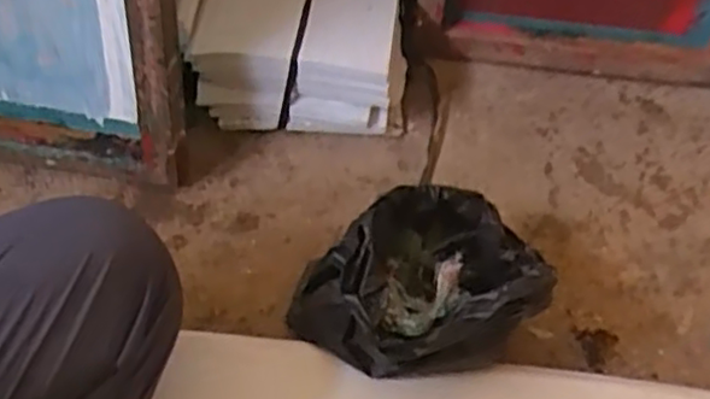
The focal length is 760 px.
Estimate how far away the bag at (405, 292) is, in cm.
63.6
